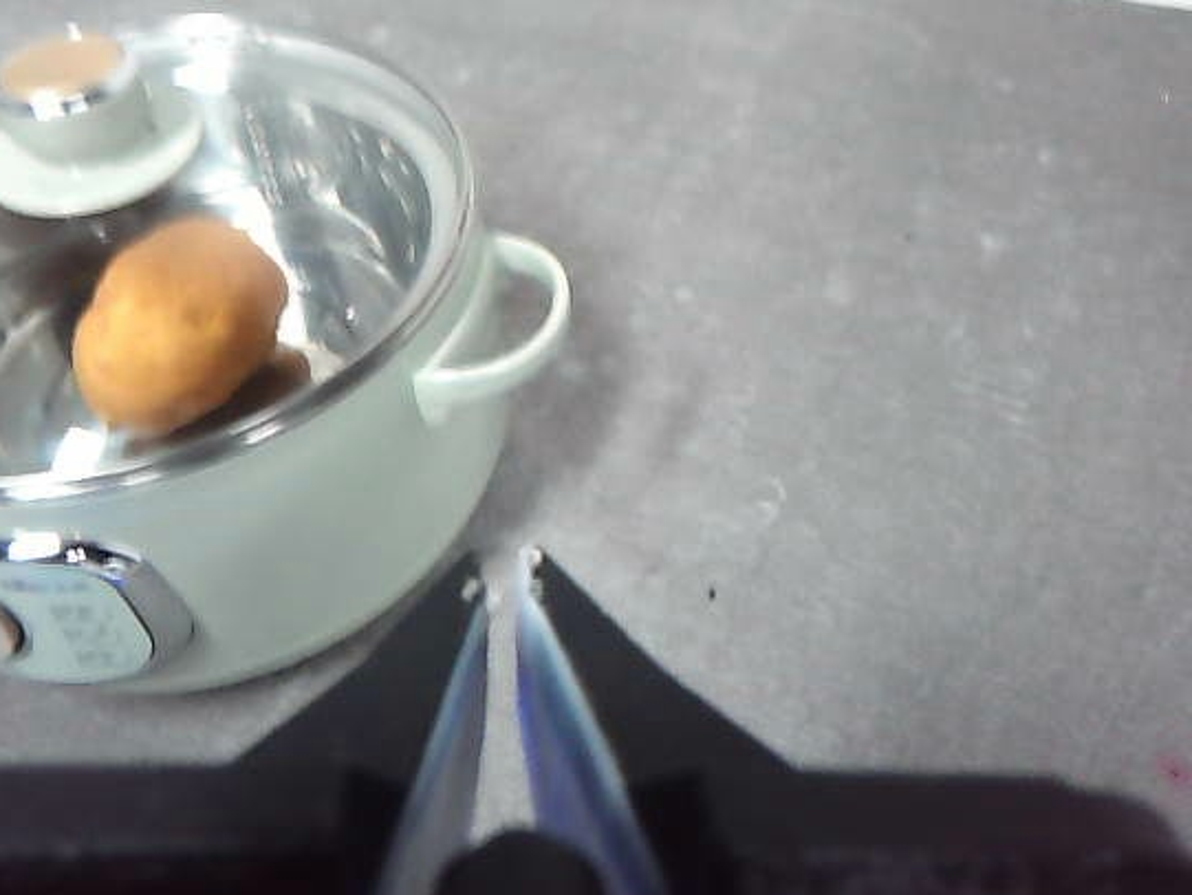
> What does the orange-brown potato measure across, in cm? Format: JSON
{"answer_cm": 8.6}
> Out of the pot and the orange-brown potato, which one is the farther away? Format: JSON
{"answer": "orange-brown potato"}
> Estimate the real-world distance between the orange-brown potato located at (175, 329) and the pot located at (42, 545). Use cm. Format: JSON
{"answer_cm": 10.0}
